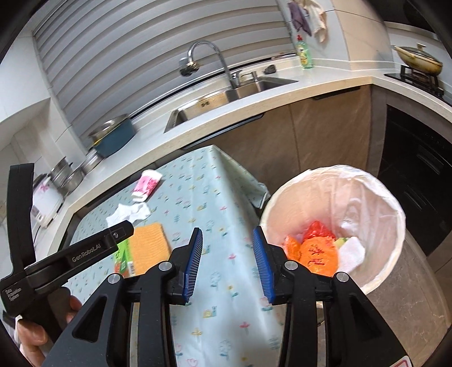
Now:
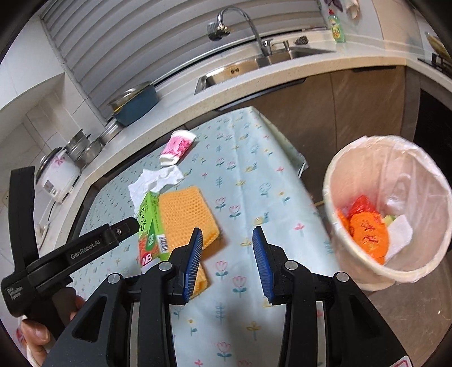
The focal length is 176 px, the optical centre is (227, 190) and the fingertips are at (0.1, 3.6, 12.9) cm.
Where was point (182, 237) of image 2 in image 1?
[145, 263]
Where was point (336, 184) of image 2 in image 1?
[281, 216]
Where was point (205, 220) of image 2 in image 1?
[161, 251]
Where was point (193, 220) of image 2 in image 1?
[154, 250]
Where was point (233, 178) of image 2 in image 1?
[187, 216]
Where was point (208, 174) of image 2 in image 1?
[169, 211]
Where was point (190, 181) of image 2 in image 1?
[155, 217]
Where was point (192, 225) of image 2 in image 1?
[152, 255]
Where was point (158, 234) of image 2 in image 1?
[128, 261]
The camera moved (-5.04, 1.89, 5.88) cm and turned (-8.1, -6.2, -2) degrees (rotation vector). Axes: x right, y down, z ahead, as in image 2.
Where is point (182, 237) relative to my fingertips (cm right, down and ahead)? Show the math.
Same point in image 1: (145, 263)
Lens distortion: too large to triangulate
Depth ≈ 19.8 cm
Right of the camera ≈ -5.2 cm
Down from the camera ≈ 5.6 cm
From the fingertips = (right, down, depth) − fingertips = (-5.2, 5.6, 19.8) − (0.1, 3.6, 12.9) = (-5.3, 2.0, 6.9) cm
Between the fingers? no
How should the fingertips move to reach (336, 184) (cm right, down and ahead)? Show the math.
Same point in image 1: (281, 216)
Lens distortion: too large to triangulate
Depth ≈ 25.4 cm
Right of the camera ≈ 18.5 cm
Down from the camera ≈ -0.9 cm
From the fingertips = (right, down, depth) − fingertips = (18.5, -0.9, 25.4) − (0.1, 3.6, 12.9) = (18.4, -4.5, 12.5) cm
Between the fingers? no
